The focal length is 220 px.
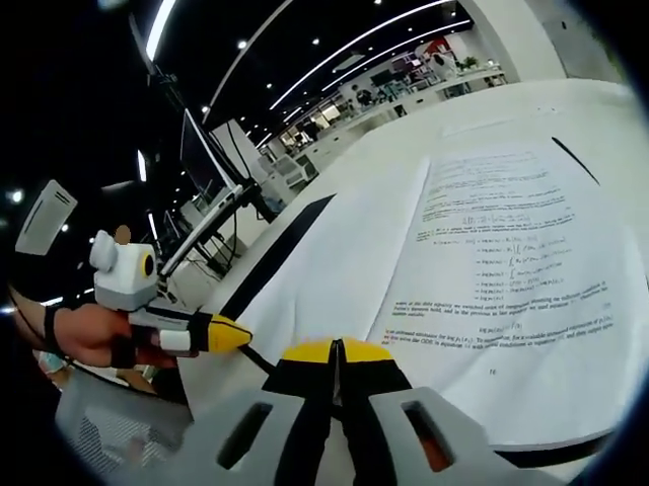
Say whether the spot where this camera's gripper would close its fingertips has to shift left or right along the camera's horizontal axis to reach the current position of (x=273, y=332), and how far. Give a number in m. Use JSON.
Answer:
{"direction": "left", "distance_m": 0.060}

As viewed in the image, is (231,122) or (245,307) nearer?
(245,307)

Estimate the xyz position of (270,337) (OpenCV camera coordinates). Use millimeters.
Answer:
(-59, 84, 183)

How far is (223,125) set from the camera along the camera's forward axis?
3811 mm

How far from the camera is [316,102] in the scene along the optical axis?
478.7 cm

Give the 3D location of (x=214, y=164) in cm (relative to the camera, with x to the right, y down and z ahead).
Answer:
(-26.5, -18.7, 40.1)

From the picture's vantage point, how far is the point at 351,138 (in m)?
2.394

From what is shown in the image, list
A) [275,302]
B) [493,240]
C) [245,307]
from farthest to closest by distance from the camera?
[245,307] > [275,302] > [493,240]

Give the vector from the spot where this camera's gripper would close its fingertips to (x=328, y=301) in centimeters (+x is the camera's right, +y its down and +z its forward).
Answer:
(-0.8, -1.7, 5.0)

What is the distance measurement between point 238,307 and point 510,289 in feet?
1.027

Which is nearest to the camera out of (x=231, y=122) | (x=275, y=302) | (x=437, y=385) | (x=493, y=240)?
(x=437, y=385)

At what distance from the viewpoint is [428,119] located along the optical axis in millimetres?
517

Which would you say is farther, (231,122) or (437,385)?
(231,122)

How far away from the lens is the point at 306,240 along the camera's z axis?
12.27 inches

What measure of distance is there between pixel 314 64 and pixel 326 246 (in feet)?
18.534

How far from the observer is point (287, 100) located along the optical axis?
14.988 feet

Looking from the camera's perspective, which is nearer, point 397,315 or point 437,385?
point 437,385

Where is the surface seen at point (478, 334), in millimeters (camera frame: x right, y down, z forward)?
(71, 42, 81)

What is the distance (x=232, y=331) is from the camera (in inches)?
7.47

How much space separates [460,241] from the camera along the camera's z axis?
0.437 feet

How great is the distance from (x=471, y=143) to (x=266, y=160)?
12.723 ft

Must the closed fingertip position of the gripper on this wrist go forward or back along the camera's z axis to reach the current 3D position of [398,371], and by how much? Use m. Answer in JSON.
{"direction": "back", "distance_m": 0.049}

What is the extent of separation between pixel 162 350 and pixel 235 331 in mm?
84

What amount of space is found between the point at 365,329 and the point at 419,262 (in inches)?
2.38

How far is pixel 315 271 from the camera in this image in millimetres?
226

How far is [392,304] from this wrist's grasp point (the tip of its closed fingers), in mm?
43

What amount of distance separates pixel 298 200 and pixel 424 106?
1.983m
